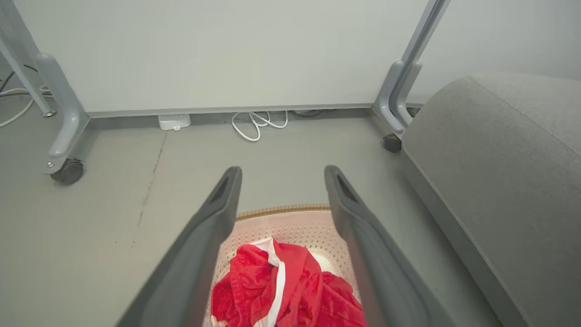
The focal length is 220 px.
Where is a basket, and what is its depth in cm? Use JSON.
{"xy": [299, 225], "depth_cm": 41.9}
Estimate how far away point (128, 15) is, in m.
0.464
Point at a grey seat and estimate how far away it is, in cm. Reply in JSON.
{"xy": [491, 152], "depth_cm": 38.6}
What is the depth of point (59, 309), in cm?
35.6
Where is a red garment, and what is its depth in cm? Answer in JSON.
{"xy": [317, 301], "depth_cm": 32.6}
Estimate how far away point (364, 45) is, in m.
0.647
